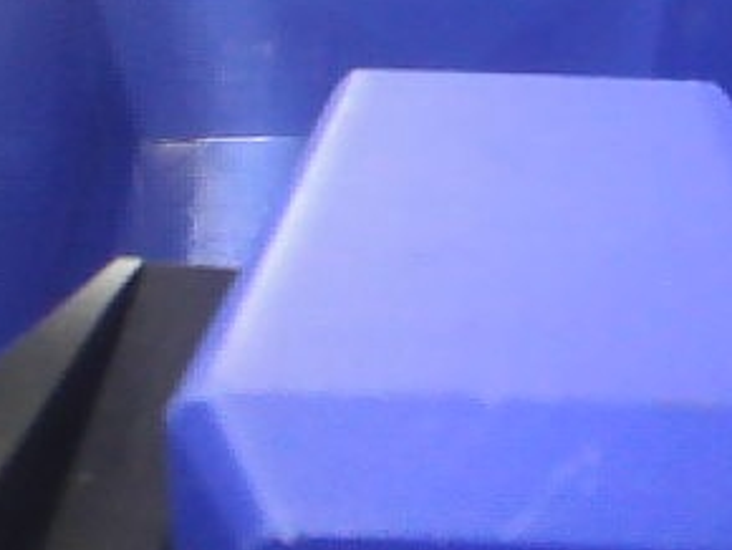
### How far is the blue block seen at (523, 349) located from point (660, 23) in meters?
approximately 0.603m

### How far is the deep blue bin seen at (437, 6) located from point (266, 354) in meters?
approximately 0.587m

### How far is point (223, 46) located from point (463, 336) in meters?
approximately 0.598m

